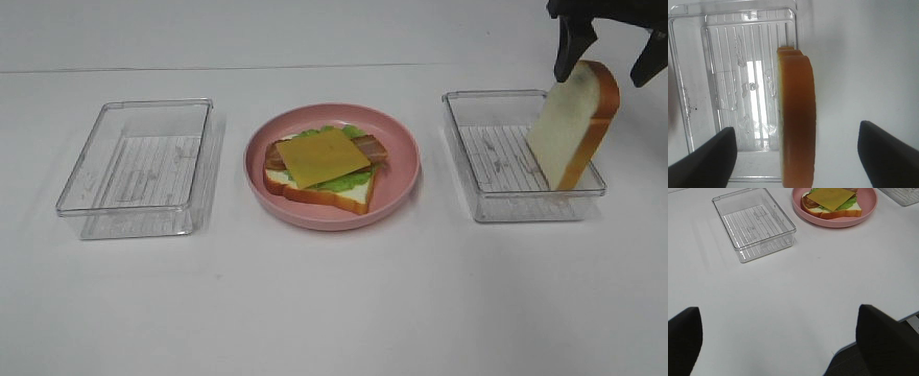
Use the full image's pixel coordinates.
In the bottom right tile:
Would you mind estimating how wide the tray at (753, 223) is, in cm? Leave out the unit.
13.8
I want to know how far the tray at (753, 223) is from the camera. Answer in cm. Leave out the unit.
55.5
